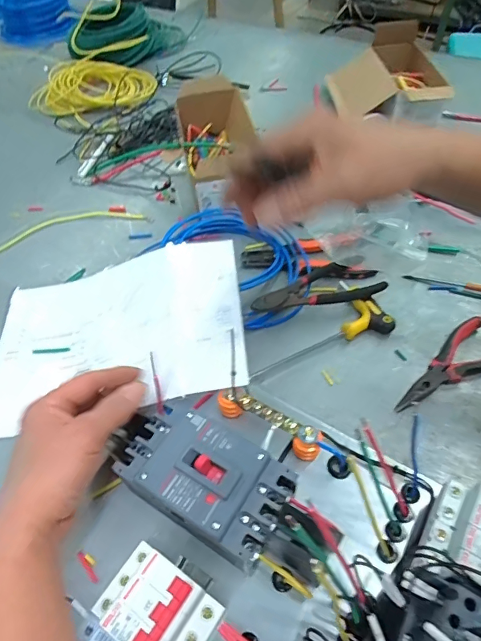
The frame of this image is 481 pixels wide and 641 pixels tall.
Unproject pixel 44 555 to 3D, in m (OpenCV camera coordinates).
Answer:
(-0.122, 0.146, 0.276)

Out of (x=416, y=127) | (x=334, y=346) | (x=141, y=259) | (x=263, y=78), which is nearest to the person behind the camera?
(x=416, y=127)

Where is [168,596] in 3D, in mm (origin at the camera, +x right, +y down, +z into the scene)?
(-47, 181, 291)

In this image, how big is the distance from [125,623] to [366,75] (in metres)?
0.86

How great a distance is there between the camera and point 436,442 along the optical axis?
428 millimetres

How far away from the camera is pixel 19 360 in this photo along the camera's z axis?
0.51 meters

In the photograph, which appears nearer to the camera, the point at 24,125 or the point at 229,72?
the point at 24,125

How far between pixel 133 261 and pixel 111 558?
33.3 cm

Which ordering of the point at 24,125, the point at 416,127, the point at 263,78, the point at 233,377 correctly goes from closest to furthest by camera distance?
the point at 416,127
the point at 233,377
the point at 24,125
the point at 263,78

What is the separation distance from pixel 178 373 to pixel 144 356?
0.05m

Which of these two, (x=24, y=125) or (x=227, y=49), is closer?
(x=24, y=125)

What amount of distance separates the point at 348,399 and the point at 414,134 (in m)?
0.26

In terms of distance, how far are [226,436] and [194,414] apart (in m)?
0.03

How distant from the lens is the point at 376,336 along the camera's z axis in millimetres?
506

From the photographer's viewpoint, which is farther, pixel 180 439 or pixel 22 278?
pixel 22 278

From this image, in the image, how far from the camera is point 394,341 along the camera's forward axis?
1.648 feet

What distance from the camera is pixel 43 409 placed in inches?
13.19

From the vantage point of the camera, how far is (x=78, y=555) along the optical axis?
1.208 ft

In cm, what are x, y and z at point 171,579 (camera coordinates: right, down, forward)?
(-4.6, 17.4, 29.8)

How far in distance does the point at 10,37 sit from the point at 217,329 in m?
1.10

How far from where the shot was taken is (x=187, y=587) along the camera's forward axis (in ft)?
0.95

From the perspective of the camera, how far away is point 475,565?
0.963ft

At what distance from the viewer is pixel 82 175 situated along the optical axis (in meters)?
0.72
